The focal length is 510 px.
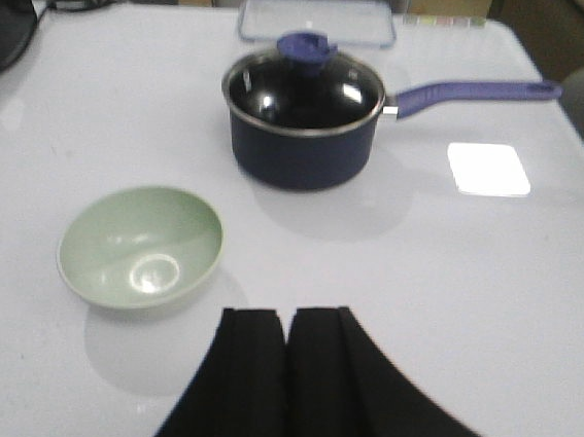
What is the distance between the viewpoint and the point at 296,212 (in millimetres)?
526

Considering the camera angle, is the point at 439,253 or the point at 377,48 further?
the point at 377,48

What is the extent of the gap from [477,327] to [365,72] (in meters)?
0.283

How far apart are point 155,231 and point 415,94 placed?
0.999ft

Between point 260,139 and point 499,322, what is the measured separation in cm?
27.4

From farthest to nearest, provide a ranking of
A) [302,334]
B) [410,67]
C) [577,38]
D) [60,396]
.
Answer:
[577,38], [410,67], [60,396], [302,334]

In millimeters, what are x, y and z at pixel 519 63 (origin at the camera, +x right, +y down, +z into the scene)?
(336, -230, 762)

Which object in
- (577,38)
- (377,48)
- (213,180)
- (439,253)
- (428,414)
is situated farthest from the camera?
(577,38)

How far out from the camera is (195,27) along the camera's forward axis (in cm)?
79.0

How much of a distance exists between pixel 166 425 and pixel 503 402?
1.264 feet

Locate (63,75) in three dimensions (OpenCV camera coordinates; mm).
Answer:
(-307, -192, 673)

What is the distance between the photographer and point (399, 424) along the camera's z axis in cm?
7.6

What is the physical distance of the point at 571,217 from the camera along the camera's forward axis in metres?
0.542

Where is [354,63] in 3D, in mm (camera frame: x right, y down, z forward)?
(69, -171, 558)

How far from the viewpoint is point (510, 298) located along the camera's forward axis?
467 millimetres

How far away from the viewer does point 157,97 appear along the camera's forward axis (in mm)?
651

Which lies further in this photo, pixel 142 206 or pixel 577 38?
pixel 577 38

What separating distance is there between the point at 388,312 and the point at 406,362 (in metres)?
0.047

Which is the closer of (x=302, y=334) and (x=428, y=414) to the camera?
(x=428, y=414)

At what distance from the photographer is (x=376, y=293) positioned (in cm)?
46.2

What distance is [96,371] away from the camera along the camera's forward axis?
1.303 feet

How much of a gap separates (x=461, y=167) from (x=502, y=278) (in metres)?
0.156

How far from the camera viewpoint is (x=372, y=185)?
1.837 feet
